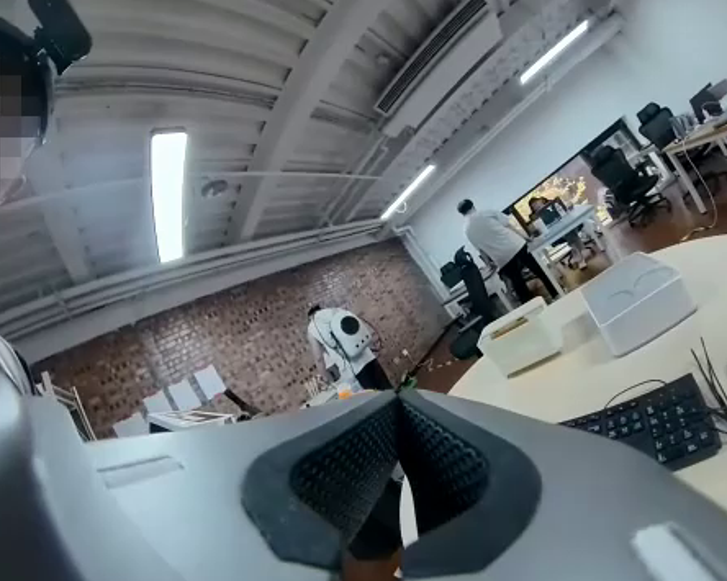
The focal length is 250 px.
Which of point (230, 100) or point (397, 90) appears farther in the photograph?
point (397, 90)

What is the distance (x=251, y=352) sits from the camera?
2684 mm

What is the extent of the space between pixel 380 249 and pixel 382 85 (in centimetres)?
319.2

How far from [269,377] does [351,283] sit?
1.950 m

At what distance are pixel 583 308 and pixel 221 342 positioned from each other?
3.006m

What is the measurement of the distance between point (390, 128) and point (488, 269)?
2083 millimetres

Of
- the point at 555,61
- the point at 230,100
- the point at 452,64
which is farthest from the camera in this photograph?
the point at 555,61

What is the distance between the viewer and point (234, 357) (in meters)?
2.557

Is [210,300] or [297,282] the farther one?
[297,282]

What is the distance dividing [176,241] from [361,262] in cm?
311.6

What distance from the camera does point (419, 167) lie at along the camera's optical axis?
422.9cm

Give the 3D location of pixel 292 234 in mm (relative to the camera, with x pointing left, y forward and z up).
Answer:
(944, 3181, 717)

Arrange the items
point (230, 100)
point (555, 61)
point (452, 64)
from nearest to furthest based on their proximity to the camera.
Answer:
point (230, 100) < point (452, 64) < point (555, 61)

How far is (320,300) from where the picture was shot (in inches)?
140.20

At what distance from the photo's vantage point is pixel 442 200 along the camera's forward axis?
461.7 centimetres

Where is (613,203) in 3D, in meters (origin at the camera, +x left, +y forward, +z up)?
(-3.904, 2.566, 1.324)

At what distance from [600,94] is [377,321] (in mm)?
5387

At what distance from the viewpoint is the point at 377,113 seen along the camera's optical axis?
7.967 feet

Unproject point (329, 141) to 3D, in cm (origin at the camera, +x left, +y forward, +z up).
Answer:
(41.5, 248.8, 164.4)

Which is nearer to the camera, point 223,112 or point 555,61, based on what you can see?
point 223,112

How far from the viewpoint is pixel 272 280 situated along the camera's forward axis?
3.293 meters

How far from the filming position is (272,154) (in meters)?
1.906

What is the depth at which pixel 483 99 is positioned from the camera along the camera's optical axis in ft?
10.080
